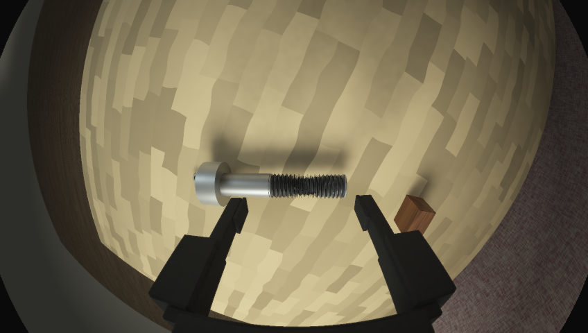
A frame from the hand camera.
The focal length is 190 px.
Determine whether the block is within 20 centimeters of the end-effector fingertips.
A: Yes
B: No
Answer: A
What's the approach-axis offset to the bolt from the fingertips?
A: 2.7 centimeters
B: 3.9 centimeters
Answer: A
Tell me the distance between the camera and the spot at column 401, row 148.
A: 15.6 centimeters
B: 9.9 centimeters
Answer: A
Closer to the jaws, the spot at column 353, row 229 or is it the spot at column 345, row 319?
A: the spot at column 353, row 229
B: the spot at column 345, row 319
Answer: A
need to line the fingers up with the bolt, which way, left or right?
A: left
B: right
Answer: A
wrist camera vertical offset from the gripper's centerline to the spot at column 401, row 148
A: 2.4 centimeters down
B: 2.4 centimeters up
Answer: B
